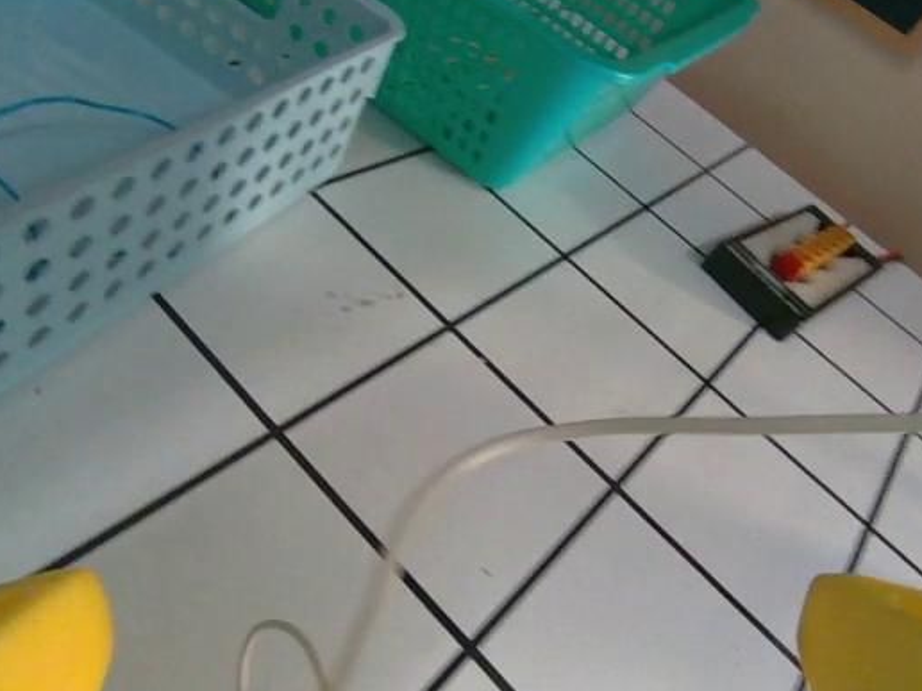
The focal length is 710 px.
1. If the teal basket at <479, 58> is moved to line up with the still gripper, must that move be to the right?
No.
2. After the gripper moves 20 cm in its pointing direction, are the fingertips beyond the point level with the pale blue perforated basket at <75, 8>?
No.
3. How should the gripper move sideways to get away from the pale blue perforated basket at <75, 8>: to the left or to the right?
right
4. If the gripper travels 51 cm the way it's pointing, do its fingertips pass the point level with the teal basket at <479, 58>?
Yes.
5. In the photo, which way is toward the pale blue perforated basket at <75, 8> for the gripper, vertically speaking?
up
